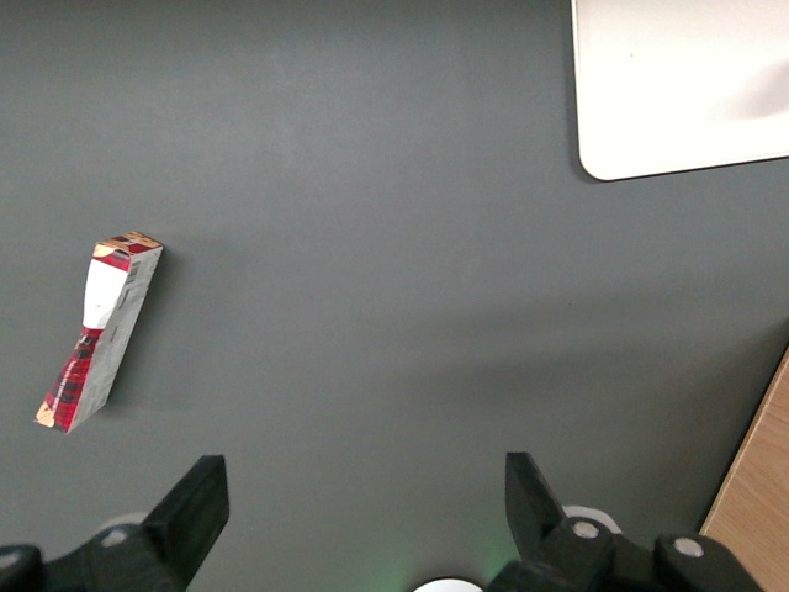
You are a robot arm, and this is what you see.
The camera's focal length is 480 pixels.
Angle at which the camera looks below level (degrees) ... 78
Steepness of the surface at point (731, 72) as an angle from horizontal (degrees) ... 0
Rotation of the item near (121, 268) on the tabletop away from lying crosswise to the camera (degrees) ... 64
